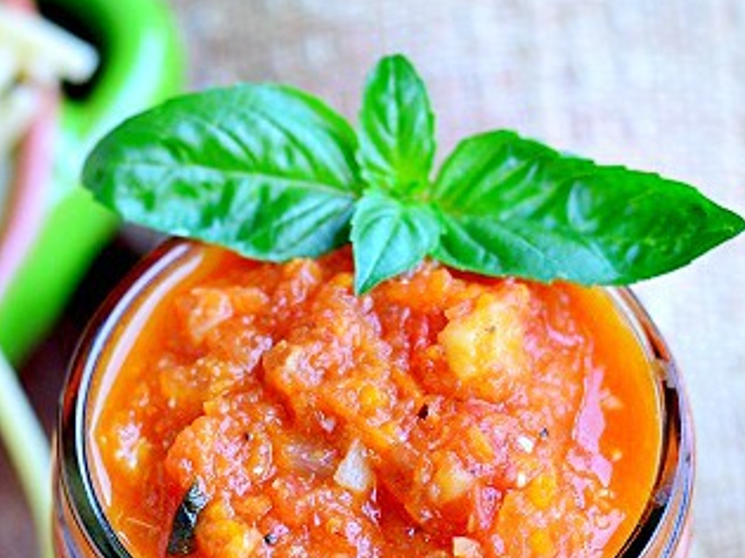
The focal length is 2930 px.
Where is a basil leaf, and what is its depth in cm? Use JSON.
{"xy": [568, 216], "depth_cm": 37.3}
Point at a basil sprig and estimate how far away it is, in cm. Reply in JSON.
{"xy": [391, 190], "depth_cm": 38.4}
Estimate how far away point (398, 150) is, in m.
0.386
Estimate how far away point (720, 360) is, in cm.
46.5
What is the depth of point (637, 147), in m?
0.486
